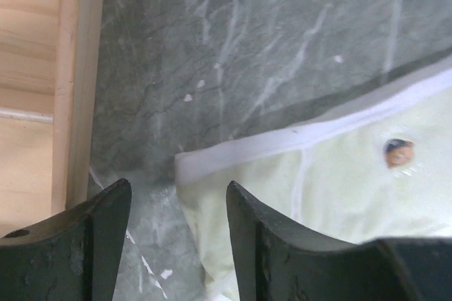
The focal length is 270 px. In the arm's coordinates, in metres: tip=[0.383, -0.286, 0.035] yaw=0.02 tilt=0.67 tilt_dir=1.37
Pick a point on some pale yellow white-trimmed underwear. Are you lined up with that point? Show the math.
Pale yellow white-trimmed underwear: at (310, 166)
Spot straight below the gripper: (174, 174)
Error right in the picture: about 0.091 m
Error up in the picture: about 0.001 m
Picture right, in the arm's axes = (cos(yaw), sin(yaw)) = (cos(0.02), sin(0.02)) = (1.000, 0.020)
Picture up, in the arm's axes = (-sin(yaw), cos(yaw)) = (-0.020, 1.000)
Move = error right * picture right + error up * picture up = 0.091 * (1.000, 0.020) + 0.001 * (-0.020, 1.000) = (0.091, 0.003) m
Target = tip + move = (0.383, -0.286) + (0.091, 0.003) = (0.474, -0.283) m
Length of the move = sqrt(0.091^2 + 0.003^2) = 0.091 m
Lined up (within 0.02 m)? 0.091 >= 0.02, so no
